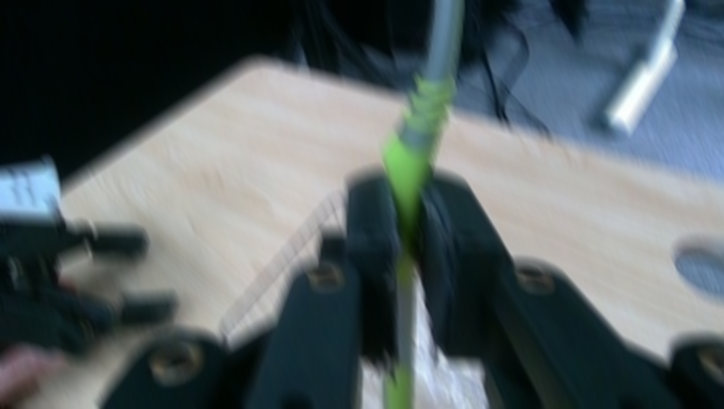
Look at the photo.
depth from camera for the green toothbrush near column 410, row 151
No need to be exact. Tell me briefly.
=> Around 9 cm.
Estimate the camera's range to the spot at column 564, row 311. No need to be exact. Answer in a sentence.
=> The spot at column 564, row 311 sits about 6 cm away.
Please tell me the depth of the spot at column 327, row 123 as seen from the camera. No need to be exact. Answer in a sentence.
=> The depth is 47 cm.
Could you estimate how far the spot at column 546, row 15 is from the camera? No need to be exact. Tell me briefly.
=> Looks like 184 cm.
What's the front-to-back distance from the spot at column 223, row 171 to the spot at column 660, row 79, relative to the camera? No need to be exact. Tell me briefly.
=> 98 cm farther.
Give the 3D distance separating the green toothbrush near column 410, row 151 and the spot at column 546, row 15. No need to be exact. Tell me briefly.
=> Estimated: 208 cm.
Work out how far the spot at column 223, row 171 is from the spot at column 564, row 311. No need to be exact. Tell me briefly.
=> Approximately 42 cm.
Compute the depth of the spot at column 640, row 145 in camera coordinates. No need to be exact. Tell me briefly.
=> Somewhere near 123 cm.
